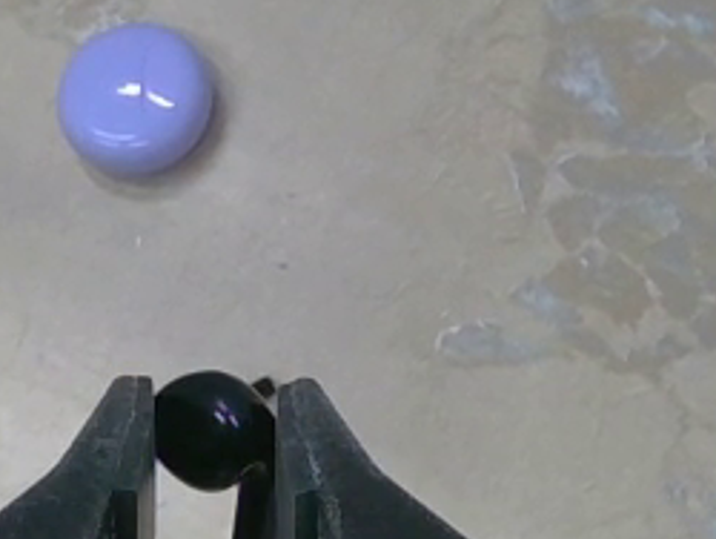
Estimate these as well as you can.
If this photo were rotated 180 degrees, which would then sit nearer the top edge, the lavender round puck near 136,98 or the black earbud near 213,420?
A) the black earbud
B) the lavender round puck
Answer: A
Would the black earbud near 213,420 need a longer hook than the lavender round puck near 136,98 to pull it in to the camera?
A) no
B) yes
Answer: A
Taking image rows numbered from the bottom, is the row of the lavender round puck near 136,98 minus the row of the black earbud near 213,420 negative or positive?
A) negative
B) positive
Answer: B
